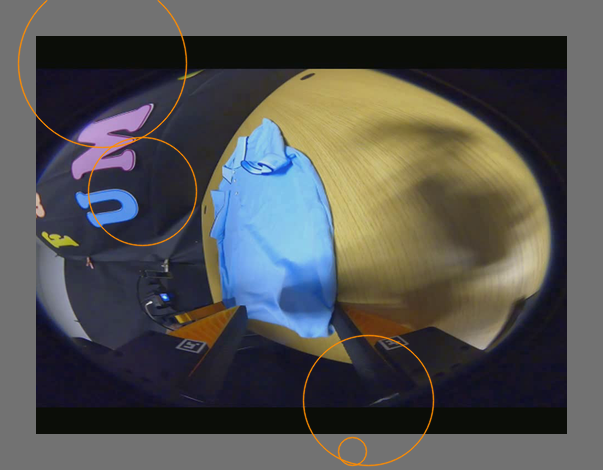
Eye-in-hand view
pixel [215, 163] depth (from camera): 64.3 centimeters.
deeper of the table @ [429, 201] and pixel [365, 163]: Pixel [365, 163].
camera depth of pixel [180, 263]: 87.8 centimeters.
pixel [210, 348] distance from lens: 6.6 centimeters.
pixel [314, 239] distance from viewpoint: 18.5 centimeters.
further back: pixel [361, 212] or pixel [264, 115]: Pixel [264, 115].
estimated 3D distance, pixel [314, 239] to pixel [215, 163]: 69.6 centimeters.
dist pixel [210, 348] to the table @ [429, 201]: 17.6 centimeters.
